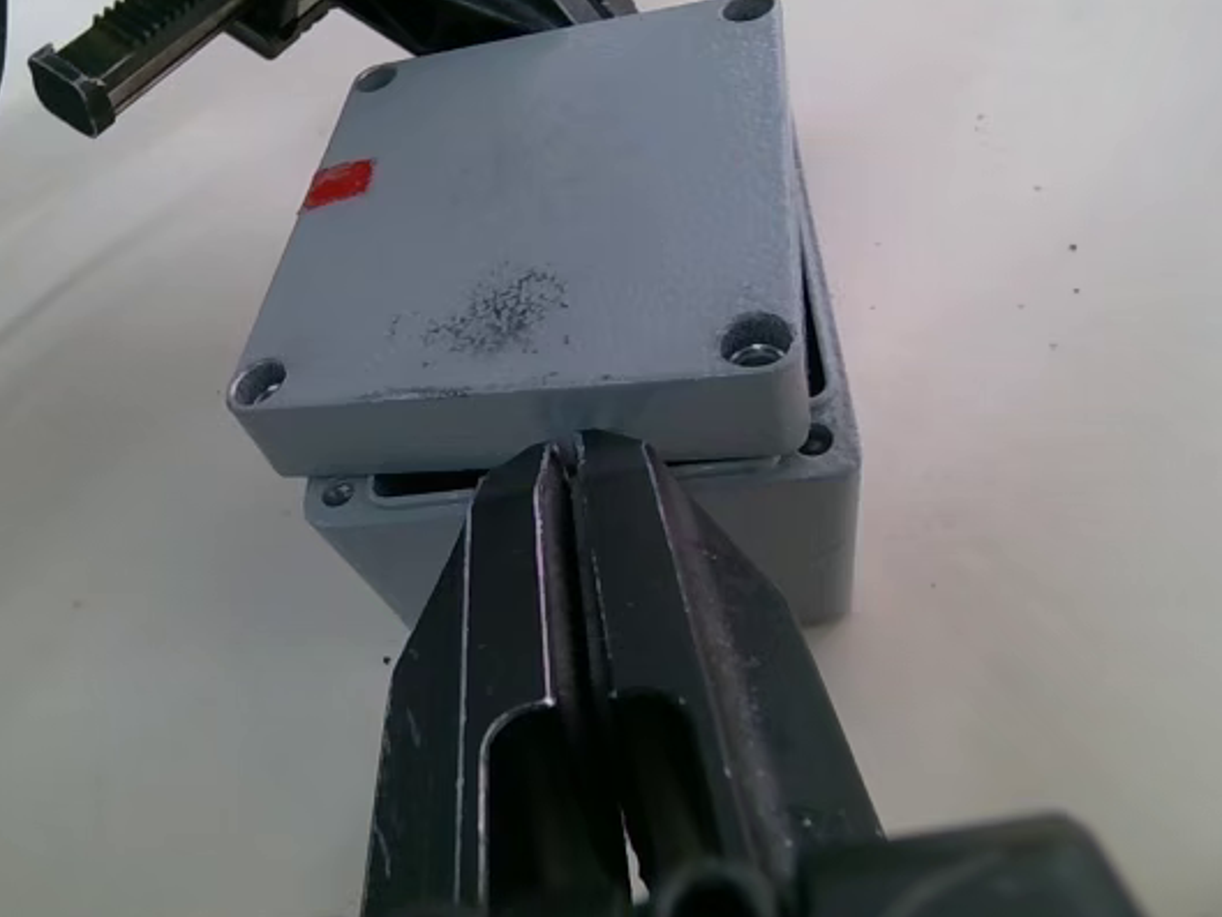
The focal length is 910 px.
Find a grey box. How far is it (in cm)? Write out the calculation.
Pixel: (546, 248)
Edges: (290, 245), (800, 224)
Apparent size = √((800 - 290)² + (245 - 224)²) = 510 px
Physical size ≈ 6.6 cm
Depth = focal length × physical size / apparent size = 910 × 6.6 / 510 = 11.8 cm
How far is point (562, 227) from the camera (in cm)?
11.3
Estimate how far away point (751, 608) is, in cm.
7.6
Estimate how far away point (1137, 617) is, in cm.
12.6
